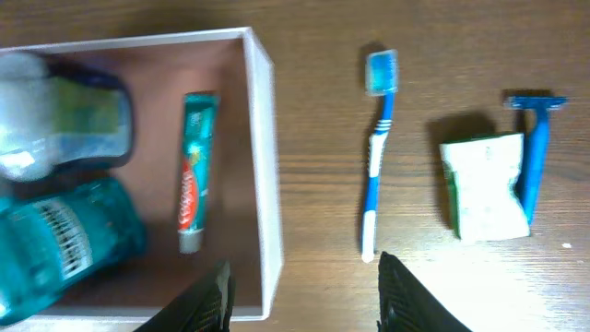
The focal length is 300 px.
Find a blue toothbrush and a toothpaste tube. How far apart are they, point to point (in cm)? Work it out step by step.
Blue toothbrush: pixel (382, 60), depth ≈ 25.4 cm
Toothpaste tube: pixel (199, 104), depth ≈ 27.3 cm
Offset in the image plane ≈ 16.5 cm
Depth offset = 27.3 - 25.4 = 1.9 cm
Distance = √(offset in the image plane² + depth offset²) = √(16.5² + 1.9²) = 16.6 cm
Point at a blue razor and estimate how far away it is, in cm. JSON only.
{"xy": [541, 104], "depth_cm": 24.7}
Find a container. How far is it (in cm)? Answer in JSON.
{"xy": [169, 65], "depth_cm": 25.5}
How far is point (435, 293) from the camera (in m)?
0.283
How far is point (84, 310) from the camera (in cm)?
22.1
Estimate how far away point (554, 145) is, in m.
0.261
